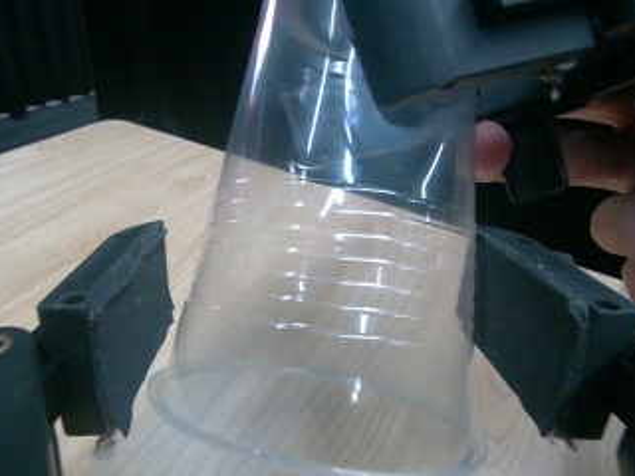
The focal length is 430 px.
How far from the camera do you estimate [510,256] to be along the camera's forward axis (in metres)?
0.09

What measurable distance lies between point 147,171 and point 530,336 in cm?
39.2

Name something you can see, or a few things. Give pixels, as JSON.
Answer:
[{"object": "clear plastic cup", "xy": [332, 288]}]

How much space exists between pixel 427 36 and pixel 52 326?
0.07 meters

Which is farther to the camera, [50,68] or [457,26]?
[50,68]

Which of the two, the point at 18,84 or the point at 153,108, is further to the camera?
the point at 18,84

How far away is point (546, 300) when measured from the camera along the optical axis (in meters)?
0.08

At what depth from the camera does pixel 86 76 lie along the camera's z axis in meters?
2.21

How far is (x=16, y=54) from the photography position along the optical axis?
73.34 inches

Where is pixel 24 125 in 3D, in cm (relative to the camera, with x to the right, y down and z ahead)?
(-141.3, -54.3, 194.5)

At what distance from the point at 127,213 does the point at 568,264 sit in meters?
0.33

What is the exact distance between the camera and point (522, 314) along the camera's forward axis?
0.276 feet

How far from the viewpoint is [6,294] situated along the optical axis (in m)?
0.25

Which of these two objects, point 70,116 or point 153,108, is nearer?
point 153,108

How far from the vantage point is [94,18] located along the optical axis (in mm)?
1222

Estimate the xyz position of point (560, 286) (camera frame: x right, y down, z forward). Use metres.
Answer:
(0.041, 0.008, 0.077)

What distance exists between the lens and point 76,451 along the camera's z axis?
18.0 centimetres
